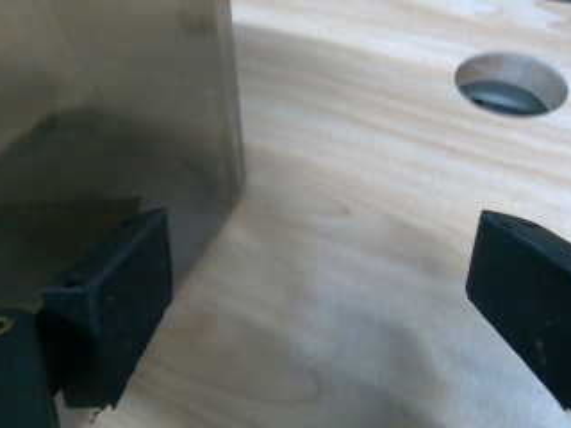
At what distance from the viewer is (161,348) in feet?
0.411

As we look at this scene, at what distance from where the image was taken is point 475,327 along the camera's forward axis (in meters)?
0.121

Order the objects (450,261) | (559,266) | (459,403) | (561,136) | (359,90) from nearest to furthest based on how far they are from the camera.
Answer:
1. (559,266)
2. (459,403)
3. (450,261)
4. (561,136)
5. (359,90)

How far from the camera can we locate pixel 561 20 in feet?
0.682

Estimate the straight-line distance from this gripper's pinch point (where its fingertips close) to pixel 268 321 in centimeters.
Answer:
3.5

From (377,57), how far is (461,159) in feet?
0.255

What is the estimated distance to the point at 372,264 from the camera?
0.136 m

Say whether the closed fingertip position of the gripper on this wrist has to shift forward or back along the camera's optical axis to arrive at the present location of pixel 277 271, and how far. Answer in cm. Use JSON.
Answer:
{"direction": "forward", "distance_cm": 2.5}

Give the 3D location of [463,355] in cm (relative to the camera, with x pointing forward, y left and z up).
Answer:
(11.7, -5.3, -4.3)

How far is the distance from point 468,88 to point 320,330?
145mm

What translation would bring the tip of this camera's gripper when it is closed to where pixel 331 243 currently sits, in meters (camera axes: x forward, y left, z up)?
(0.030, -0.009, -0.004)

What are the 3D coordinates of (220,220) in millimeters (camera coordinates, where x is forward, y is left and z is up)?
(151, 25, -2)

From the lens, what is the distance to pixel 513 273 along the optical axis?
82 mm

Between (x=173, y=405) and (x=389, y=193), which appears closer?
(x=173, y=405)

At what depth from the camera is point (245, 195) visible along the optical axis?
0.520 ft

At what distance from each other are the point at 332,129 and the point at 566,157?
0.311ft

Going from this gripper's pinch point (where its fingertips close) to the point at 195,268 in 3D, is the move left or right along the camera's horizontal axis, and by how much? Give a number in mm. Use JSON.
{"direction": "left", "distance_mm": 40}

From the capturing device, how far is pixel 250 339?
0.125m

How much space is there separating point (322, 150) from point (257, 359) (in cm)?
9.1

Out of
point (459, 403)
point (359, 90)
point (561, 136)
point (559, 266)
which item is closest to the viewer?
point (559, 266)

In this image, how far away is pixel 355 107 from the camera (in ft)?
0.597

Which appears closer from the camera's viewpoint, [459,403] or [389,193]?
[459,403]

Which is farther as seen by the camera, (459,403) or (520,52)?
(520,52)

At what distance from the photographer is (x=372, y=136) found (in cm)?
17.1

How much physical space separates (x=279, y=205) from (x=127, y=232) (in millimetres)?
79

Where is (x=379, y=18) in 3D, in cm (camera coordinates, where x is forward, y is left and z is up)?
(22.4, -5.4, 11.3)

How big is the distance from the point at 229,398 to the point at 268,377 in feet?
0.043
